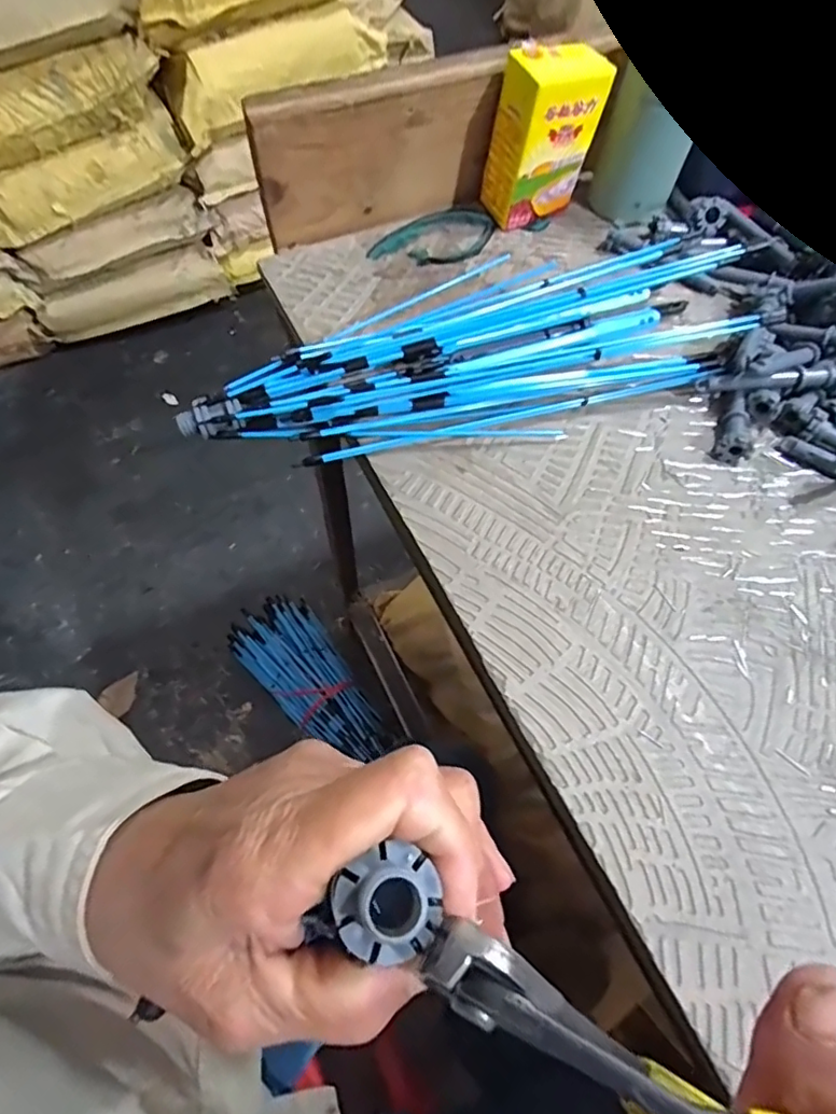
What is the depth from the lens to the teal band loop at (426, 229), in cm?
47.4
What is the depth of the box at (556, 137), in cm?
45.0
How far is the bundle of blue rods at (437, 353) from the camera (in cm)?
38.0
